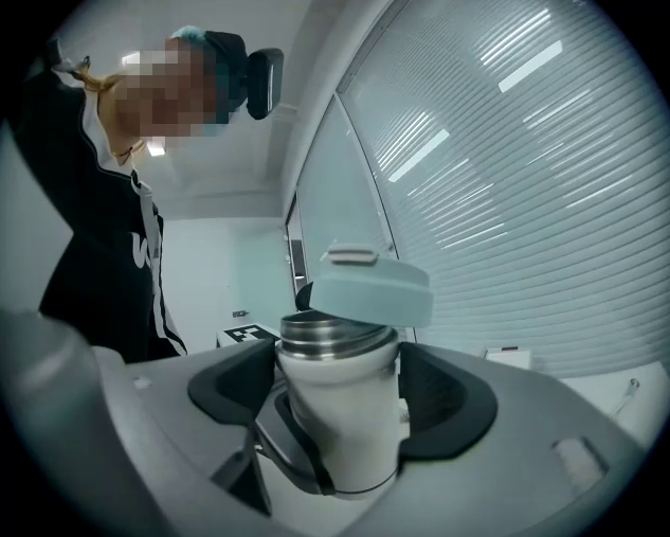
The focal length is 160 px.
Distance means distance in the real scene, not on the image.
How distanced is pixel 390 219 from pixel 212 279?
231.1 centimetres

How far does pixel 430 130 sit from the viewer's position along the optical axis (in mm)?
362

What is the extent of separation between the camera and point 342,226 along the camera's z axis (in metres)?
0.890

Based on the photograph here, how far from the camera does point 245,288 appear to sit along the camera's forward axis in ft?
6.707

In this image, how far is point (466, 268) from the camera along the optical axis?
34.7cm

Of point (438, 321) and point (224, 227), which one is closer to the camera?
point (438, 321)

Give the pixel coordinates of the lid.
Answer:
(369, 290)

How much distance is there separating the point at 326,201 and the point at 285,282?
1.565 metres

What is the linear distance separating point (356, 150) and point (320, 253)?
0.744 m

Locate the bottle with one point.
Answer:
(340, 422)

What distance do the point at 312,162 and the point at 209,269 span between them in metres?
1.906

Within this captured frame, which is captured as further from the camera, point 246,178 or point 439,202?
point 246,178

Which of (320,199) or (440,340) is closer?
(440,340)

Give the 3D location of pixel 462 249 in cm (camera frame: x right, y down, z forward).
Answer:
(33.3, -5.0, 35.3)

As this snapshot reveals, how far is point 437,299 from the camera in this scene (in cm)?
42.7

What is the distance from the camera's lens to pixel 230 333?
171mm

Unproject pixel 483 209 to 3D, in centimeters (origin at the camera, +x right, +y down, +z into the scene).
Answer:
(35.7, -14.4, 28.9)

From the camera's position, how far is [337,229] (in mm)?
950

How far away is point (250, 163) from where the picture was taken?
2171 millimetres
